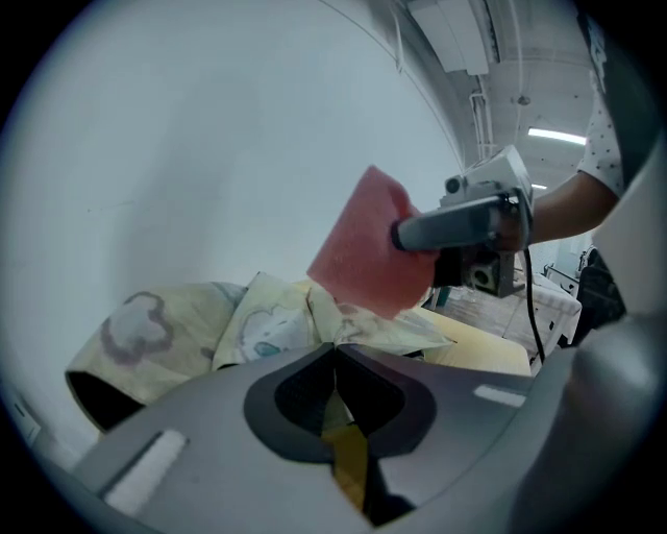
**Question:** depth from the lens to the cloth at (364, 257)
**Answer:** The cloth at (364, 257) is at a depth of 11.8 centimeters.

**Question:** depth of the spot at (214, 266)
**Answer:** The spot at (214, 266) is at a depth of 34.1 centimeters.

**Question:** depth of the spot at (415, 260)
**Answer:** The spot at (415, 260) is at a depth of 11.7 centimeters.

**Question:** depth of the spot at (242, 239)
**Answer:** The spot at (242, 239) is at a depth of 37.4 centimeters.

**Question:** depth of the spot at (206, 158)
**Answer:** The spot at (206, 158) is at a depth of 26.3 centimeters.

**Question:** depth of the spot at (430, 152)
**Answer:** The spot at (430, 152) is at a depth of 104.1 centimeters.

